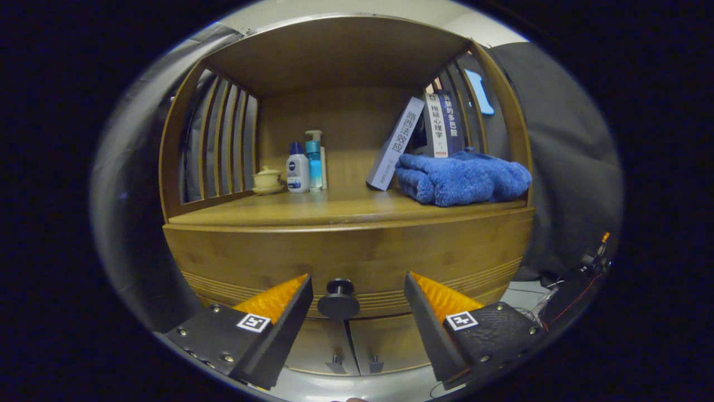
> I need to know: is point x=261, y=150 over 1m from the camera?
No
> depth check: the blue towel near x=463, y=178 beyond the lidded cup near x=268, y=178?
No
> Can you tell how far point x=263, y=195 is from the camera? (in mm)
401mm
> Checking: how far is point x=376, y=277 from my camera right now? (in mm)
169mm
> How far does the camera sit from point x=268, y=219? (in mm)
170mm
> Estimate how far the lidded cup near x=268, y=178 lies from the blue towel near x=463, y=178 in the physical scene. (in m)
0.411m
